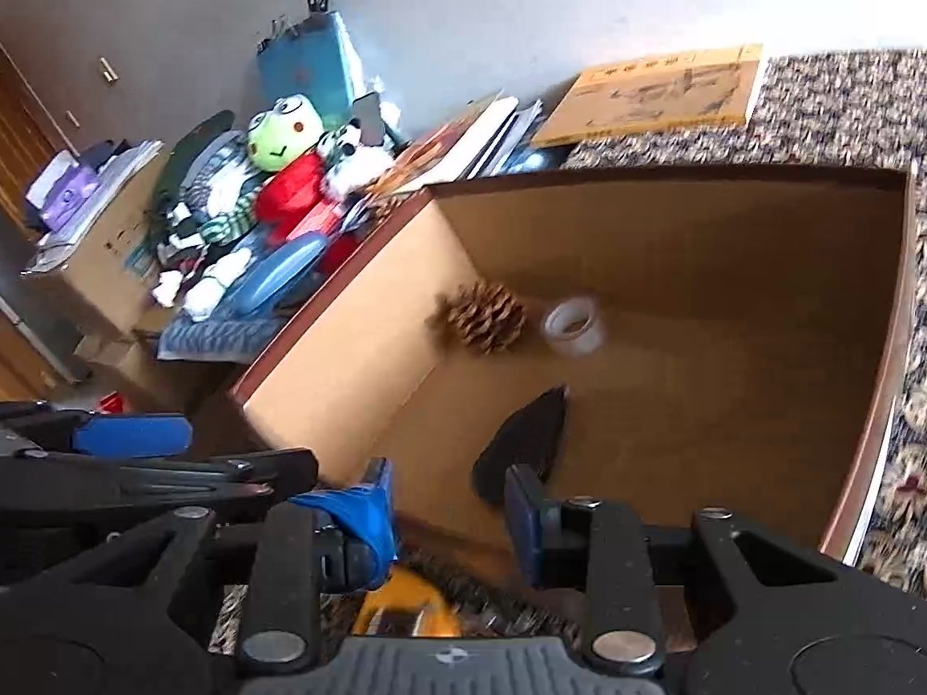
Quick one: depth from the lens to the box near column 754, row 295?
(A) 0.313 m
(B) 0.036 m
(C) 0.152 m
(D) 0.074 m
(A) 0.313 m

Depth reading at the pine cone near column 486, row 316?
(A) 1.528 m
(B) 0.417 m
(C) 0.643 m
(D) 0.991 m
(B) 0.417 m

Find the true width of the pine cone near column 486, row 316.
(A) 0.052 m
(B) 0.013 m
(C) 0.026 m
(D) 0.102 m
(A) 0.052 m

